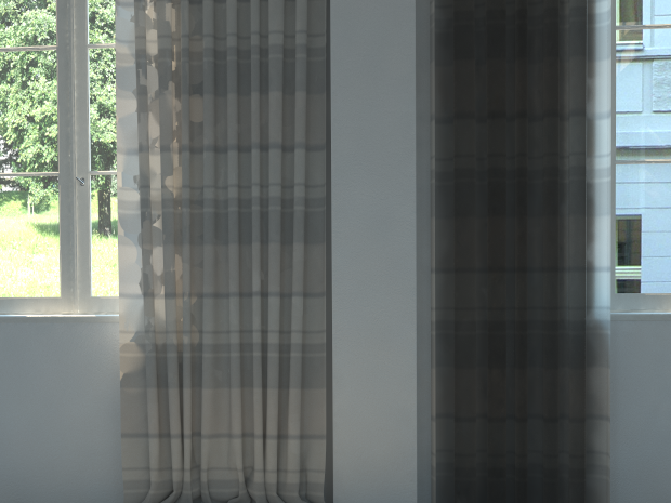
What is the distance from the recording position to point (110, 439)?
4453 mm

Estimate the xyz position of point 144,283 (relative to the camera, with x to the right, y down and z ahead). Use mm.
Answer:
(-871, 148, 4341)

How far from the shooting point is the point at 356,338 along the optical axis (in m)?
4.27

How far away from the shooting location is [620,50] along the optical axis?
14.7ft

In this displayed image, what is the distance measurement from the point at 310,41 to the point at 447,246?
1116mm

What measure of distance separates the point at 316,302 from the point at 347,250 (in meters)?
0.28

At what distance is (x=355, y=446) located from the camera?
426 cm

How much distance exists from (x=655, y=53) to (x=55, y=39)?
9.17 feet

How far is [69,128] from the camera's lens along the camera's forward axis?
461 cm

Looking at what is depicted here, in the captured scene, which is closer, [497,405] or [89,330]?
[497,405]

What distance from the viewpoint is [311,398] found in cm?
432

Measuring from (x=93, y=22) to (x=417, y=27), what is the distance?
1.54m

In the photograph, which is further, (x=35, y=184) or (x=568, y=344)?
(x=35, y=184)

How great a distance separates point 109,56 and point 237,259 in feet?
3.91

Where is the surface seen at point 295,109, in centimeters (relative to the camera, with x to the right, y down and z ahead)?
(-18, -63, 435)

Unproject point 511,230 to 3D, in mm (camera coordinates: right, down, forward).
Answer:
(781, -89, 4324)

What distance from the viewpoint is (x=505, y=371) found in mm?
4218

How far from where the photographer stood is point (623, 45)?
4.47m

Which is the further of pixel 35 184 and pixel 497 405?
pixel 35 184

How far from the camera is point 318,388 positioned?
430cm

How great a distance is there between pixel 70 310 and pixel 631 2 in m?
2.97
